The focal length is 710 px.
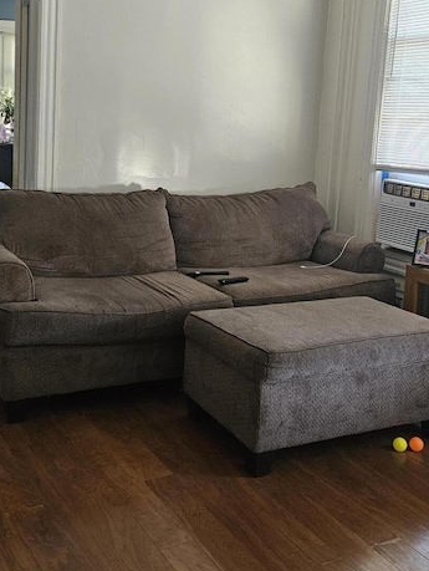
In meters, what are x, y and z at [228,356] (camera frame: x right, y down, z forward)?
(0.05, 0.26, 2.66)

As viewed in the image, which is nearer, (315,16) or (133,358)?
(133,358)

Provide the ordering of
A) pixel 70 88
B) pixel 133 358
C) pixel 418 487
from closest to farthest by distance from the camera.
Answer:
pixel 418 487, pixel 133 358, pixel 70 88

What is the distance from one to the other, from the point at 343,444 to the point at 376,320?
514mm

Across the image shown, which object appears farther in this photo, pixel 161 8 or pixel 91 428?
pixel 161 8

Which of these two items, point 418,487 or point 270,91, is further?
point 270,91

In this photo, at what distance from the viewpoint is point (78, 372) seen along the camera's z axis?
9.82ft

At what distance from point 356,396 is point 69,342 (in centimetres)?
116

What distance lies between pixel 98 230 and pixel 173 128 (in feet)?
3.08

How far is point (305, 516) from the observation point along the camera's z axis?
239cm

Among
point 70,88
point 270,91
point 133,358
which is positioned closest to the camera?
point 133,358

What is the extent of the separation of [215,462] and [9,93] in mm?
6924

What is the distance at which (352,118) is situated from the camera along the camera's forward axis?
4416 millimetres

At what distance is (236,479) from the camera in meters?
2.60

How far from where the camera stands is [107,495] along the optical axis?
2.44 metres

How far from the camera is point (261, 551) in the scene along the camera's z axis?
2196mm

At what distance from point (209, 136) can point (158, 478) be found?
2318mm

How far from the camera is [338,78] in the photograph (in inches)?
176

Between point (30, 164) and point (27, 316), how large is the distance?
4.13ft

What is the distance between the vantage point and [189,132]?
4171mm

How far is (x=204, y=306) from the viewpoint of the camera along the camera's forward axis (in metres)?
3.18

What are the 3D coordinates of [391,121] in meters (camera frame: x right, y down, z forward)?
(1.05, -0.98, 4.15)

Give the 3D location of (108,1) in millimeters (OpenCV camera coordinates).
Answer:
(-580, -1557, 3724)
